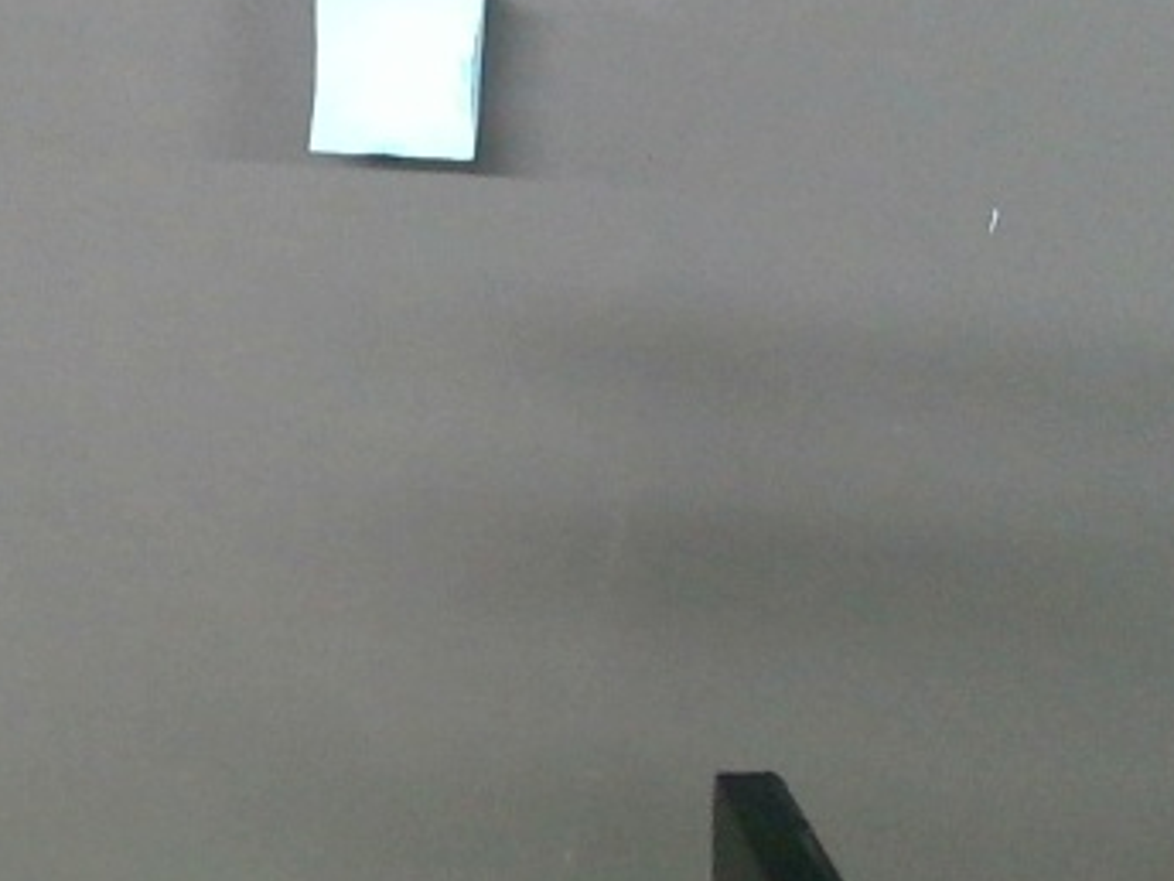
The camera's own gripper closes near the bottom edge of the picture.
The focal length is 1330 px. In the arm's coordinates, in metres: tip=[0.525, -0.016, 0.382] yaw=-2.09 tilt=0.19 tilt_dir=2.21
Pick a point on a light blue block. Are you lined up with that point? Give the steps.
Light blue block: at (394, 32)
Where the gripper would land: (463, 270)
Error right in the image ≈ -0.024 m
Error up in the image ≈ 0.095 m
Image right, in the arm's axes = (cos(yaw), sin(yaw)) = (cos(-2.09), sin(-2.09)) = (-0.496, -0.868)
Image up, in the arm's axes = (-sin(yaw), cos(yaw)) = (0.868, -0.496)
Move = error right × image right + error up × image up = -0.024 × (-0.496, -0.868) + 0.095 × (0.868, -0.496) = (0.094, -0.026) m
Goal = tip + move = (0.525, -0.016) + (0.094, -0.026) = (0.619, -0.042) m
Length of the move = √(0.094² + (-0.026)²) = 0.098 m
Lined up (within 0.02 m)? 0.098 ≥ 0.02, so no
